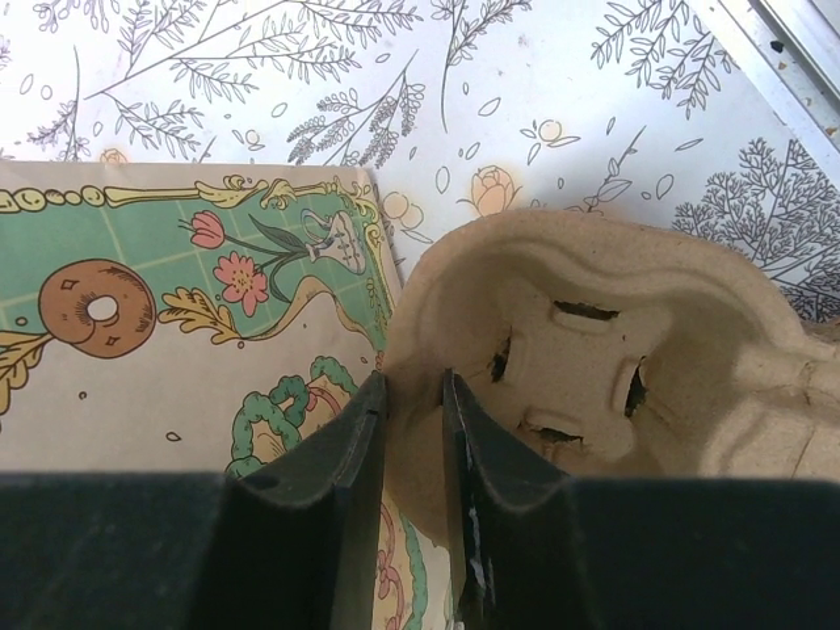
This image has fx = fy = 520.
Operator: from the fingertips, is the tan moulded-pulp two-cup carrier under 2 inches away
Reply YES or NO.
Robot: NO
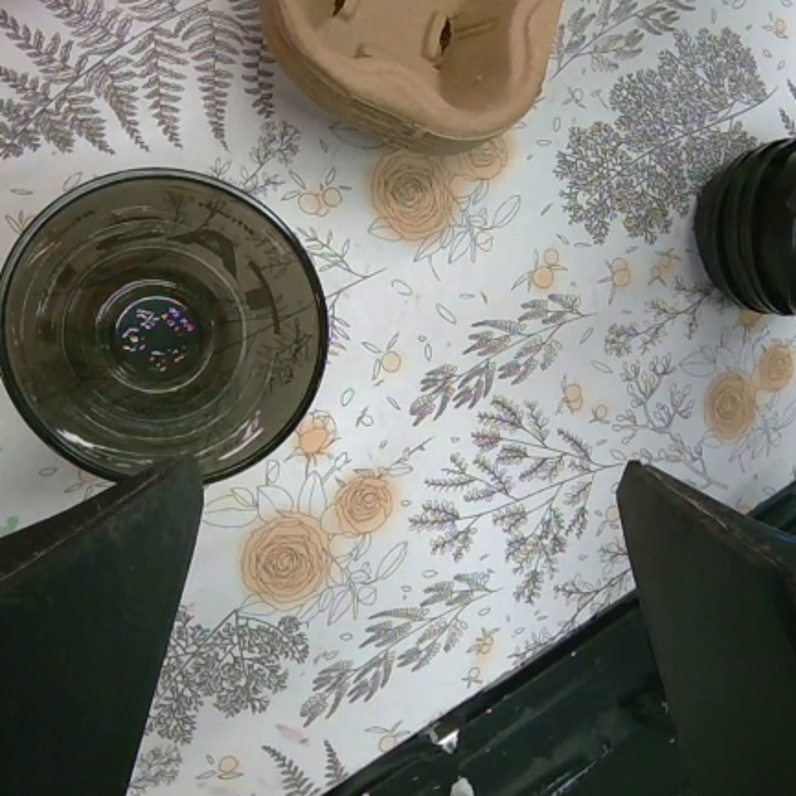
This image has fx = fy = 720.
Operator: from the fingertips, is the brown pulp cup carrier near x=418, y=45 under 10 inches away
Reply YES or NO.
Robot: YES
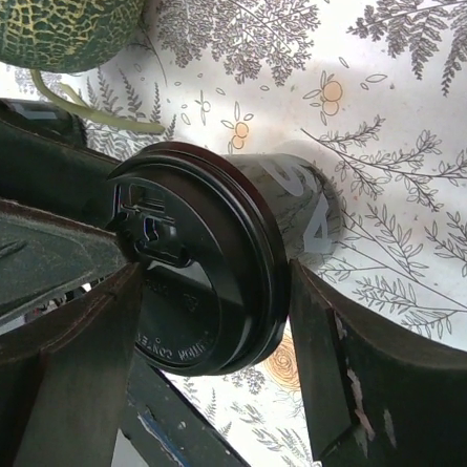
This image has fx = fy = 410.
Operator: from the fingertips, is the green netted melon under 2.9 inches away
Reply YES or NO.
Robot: NO
